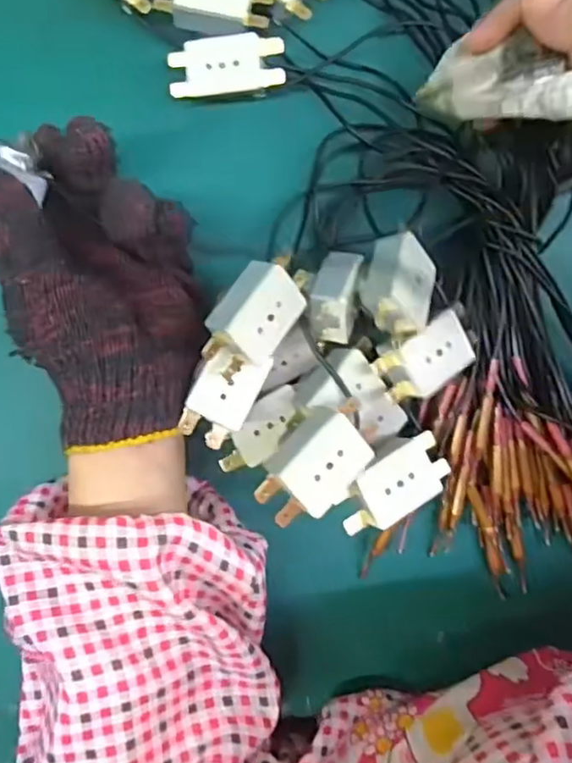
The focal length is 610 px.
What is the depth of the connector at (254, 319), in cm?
26.6
